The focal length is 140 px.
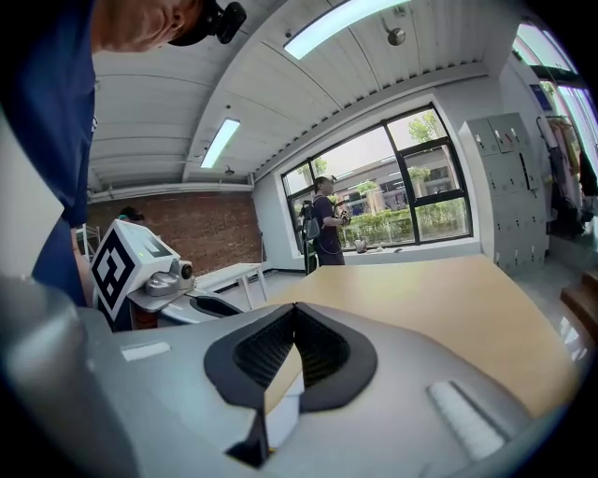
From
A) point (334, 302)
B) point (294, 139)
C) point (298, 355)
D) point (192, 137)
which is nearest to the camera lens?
point (298, 355)

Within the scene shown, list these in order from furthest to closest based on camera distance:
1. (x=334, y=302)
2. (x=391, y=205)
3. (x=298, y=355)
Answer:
(x=391, y=205)
(x=334, y=302)
(x=298, y=355)

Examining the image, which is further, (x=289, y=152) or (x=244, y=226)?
(x=244, y=226)

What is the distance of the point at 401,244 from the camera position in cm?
201.6

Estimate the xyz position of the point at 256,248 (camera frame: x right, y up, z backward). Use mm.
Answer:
(-1128, -393, -3731)

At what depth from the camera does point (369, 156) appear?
82.21 inches

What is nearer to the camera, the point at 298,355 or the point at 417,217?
the point at 298,355

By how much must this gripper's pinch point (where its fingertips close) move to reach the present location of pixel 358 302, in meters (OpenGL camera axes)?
(0.225, -0.195, -0.350)

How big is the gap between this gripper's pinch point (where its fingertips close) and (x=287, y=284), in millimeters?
2754

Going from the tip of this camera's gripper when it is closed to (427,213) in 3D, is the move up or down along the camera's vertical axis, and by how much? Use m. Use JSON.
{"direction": "up", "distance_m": 0.375}

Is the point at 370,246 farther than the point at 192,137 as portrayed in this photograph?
Yes

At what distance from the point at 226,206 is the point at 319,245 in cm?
280.6

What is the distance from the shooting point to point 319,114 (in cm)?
184.4

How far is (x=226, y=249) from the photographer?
3.14 meters

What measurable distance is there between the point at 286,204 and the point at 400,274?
3013 mm

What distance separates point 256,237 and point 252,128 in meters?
2.65

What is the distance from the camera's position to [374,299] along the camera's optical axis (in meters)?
0.45

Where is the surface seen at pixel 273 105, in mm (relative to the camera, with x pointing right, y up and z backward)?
(-332, 1750, -1489)

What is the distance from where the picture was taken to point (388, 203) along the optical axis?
208.4 cm

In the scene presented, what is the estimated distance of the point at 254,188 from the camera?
370.7cm

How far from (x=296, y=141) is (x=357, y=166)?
1.25 metres

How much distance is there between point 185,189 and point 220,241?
4.543ft

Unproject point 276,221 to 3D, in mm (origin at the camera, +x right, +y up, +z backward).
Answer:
(-538, 313, -3431)

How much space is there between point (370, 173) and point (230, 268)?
264.2 centimetres

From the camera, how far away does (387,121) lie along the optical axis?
1684 millimetres

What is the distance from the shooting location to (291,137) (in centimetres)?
235.7

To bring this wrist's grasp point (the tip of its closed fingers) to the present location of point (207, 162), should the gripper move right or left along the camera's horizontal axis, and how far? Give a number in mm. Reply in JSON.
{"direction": "left", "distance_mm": 1405}
